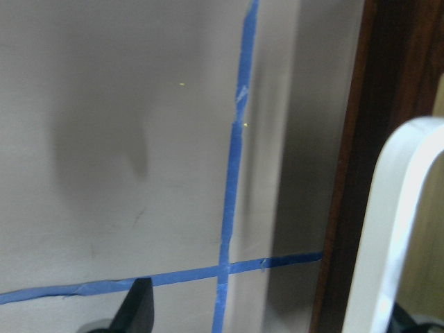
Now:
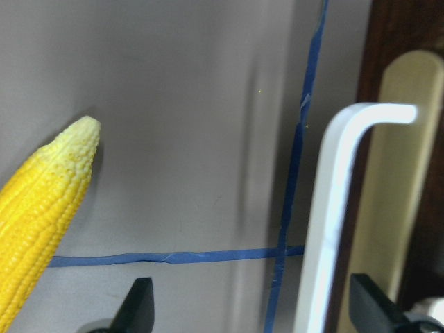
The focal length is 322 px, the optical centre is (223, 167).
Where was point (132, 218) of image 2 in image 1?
[26, 247]
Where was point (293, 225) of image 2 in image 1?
[235, 238]
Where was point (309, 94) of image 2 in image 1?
[246, 86]
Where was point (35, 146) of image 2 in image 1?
out of view
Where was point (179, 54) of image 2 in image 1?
[69, 39]
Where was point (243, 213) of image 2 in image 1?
[172, 230]
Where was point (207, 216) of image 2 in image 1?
[127, 237]
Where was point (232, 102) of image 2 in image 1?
[148, 98]
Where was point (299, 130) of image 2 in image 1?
[236, 130]
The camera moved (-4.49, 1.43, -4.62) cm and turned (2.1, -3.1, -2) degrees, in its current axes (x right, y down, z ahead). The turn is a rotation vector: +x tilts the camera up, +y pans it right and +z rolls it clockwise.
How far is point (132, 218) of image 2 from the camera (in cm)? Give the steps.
In image 1: (26, 247)
Lens distortion: small
Without the rotation = (26, 247) rotated by (-2.1, 3.1, 2) degrees = (45, 250)
Parallax in x = 45 - 132 = -87 px
Pixels from centre = 45 - 223 = -178 px
Depth = (focal length × move right - pixels from centre × move ahead) / parallax = (322 × (-4.49) - (-178) × (-4.62)) / (-87) = (-1445.78 - 822.36) / (-87) = -2268.14 / (-87) = 26.1 cm
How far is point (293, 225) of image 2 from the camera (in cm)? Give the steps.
In image 1: (235, 238)
Lens distortion: small
Without the rotation = (235, 238) rotated by (-2.1, 3.1, 2) degrees = (250, 251)
Parallax in x = 250 - 293 = -43 px
Pixels from centre = 250 - 223 = 27 px
Depth = (focal length × move right - pixels from centre × move ahead) / parallax = (322 × (-4.49) - 27 × (-4.62)) / (-43) = (-1445.78 - (-124.74)) / (-43) = -1321.04 / (-43) = 30.7 cm
